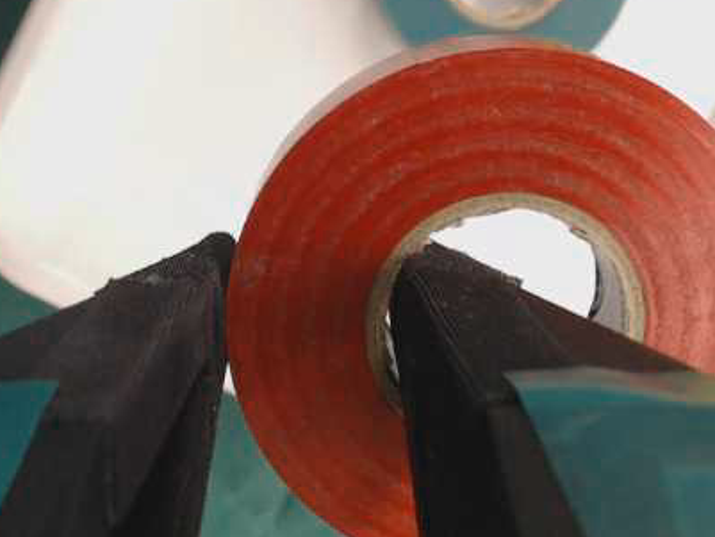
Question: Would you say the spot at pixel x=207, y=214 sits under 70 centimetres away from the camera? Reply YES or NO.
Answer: YES

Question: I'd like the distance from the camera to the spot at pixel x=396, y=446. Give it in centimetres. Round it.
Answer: 15 centimetres

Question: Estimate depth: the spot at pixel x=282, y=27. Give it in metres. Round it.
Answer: 0.34 metres

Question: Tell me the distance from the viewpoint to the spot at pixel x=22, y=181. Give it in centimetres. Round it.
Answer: 31 centimetres

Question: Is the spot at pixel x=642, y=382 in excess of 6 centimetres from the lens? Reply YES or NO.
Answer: YES

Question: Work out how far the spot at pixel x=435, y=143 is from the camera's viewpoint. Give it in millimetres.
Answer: 138 millimetres

